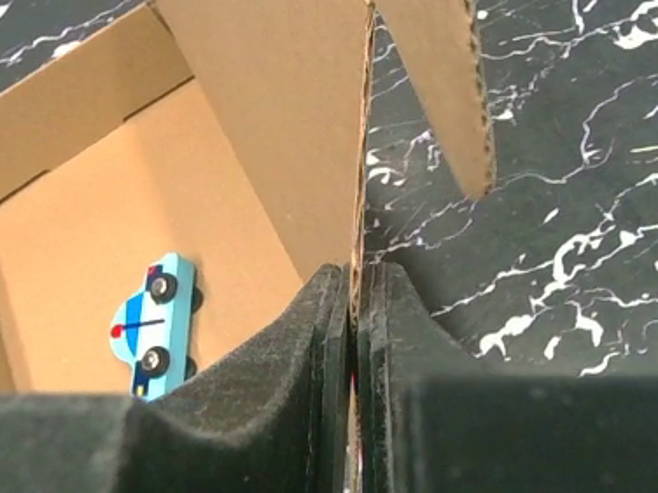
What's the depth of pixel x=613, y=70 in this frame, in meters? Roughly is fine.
0.37
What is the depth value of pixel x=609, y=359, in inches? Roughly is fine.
12
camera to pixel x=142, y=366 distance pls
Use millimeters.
357
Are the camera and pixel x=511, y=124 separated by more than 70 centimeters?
No
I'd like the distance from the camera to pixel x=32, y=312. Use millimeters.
405
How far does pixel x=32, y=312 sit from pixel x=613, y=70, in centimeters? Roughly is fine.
35
